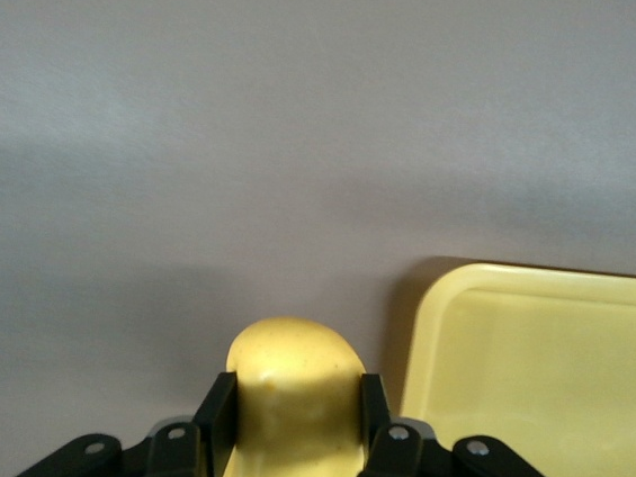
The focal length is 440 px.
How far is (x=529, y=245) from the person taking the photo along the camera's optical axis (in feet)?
0.902

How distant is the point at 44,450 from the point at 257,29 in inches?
12.01

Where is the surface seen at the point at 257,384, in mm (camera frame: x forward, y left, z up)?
(137, 19, -46)

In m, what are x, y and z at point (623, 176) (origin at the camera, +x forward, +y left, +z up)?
(0.270, -0.192, 0.039)

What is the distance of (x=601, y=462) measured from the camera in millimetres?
296

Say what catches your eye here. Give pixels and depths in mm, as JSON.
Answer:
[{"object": "tray", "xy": [528, 313], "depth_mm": 281}, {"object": "potato", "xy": [296, 398], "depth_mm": 133}]

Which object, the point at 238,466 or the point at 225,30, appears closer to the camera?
the point at 238,466

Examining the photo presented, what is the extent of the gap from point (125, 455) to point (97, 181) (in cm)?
19.7

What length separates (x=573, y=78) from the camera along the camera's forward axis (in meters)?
0.261

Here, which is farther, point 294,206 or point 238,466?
point 294,206

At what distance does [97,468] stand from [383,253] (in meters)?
0.201

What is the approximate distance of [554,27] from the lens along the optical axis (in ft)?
0.841

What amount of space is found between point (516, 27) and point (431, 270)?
0.153m

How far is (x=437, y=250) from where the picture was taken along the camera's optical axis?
27.4 cm

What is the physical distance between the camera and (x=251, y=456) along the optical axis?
13.4cm

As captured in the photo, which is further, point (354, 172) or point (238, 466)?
point (354, 172)

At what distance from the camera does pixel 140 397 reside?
0.937 ft

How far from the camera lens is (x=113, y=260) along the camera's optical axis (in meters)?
0.273
